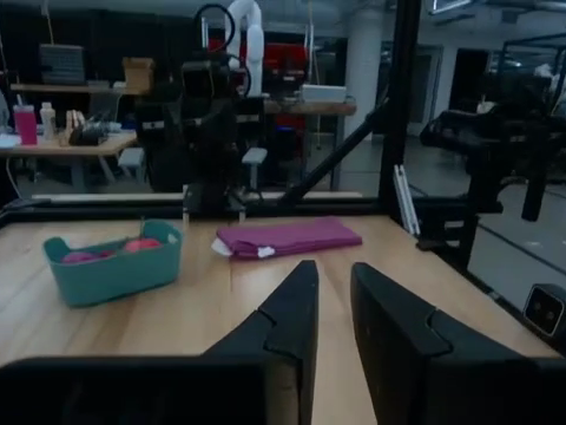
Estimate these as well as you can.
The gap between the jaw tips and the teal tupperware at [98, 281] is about 40 centimetres.
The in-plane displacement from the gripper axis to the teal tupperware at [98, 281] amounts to 24 centimetres to the left and 16 centimetres down.
